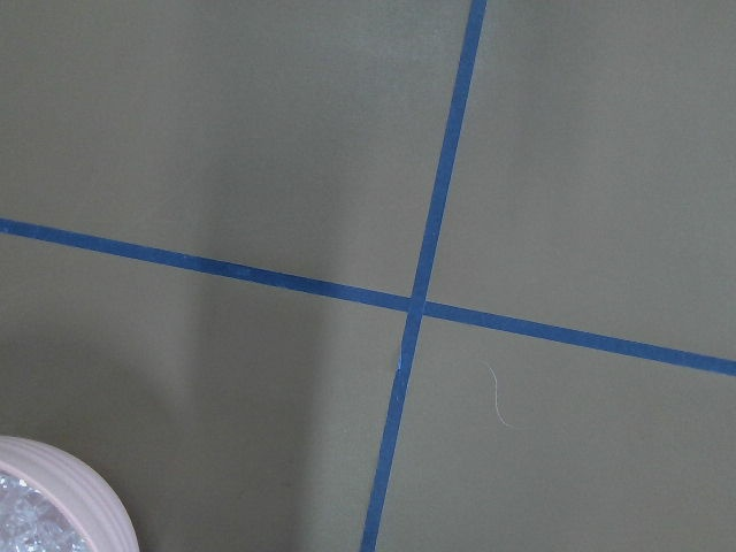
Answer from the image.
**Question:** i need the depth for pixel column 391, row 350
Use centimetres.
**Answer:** About 36.4 centimeters.

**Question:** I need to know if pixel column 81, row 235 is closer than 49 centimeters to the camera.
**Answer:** Yes.

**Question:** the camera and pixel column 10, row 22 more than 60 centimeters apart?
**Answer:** No.

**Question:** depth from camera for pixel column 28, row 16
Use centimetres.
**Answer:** About 36.3 centimeters.

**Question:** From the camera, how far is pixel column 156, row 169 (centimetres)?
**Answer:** About 36.4 centimeters.

